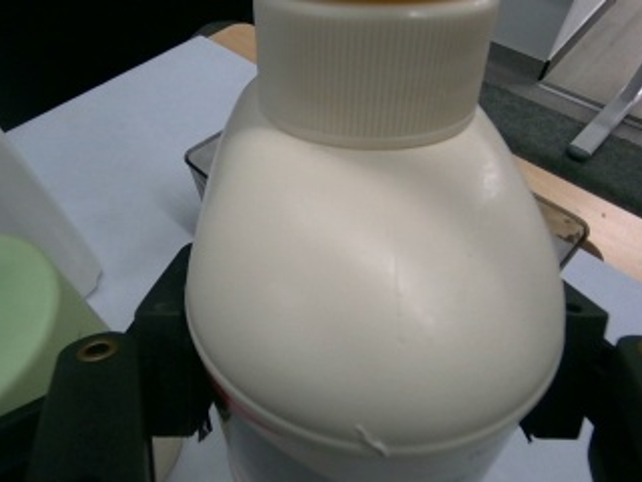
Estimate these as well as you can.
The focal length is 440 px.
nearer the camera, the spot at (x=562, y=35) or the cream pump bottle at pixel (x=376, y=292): the cream pump bottle at pixel (x=376, y=292)
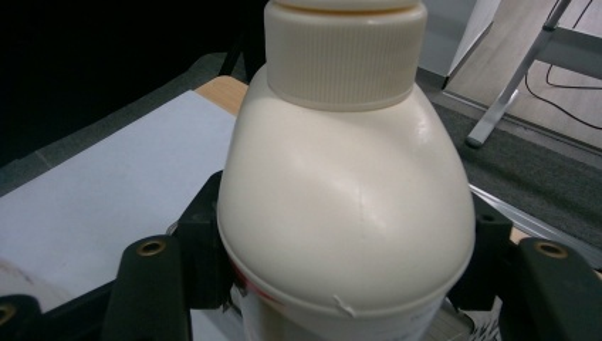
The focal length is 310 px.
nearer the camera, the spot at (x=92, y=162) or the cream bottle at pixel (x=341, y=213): the cream bottle at pixel (x=341, y=213)
